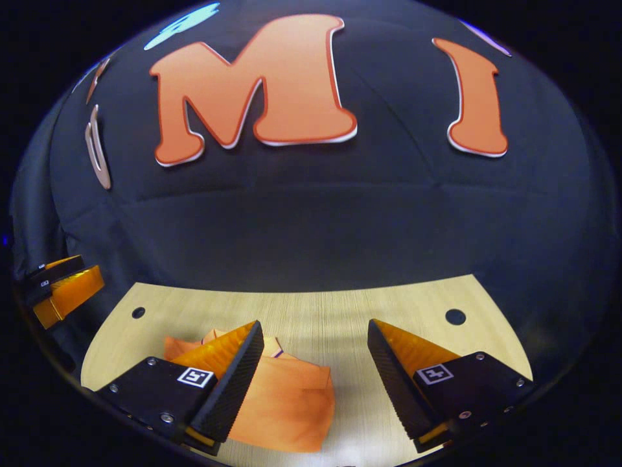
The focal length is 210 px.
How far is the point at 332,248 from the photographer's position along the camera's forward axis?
0.443m

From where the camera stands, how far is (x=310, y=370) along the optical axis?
12.72 inches

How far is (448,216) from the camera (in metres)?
0.380

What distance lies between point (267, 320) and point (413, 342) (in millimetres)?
436

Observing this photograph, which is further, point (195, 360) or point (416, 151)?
point (416, 151)

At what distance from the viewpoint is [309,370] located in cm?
32.3

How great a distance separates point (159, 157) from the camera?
31.8 cm

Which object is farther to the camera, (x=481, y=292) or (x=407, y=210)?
(x=481, y=292)

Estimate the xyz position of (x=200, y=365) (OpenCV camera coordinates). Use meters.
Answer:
(-0.061, 0.082, 0.080)

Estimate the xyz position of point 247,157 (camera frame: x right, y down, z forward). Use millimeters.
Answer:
(-111, -151, 329)

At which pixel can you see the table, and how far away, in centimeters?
(348, 311), 48.1 centimeters

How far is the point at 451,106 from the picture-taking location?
24.3 centimetres

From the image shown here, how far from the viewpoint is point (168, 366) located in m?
0.065

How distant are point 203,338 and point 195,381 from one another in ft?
1.483

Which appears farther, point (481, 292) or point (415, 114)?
point (481, 292)

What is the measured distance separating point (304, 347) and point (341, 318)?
4.94 inches

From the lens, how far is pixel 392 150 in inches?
12.29

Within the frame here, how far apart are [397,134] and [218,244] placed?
447mm

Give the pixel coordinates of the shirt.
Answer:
(290, 405)
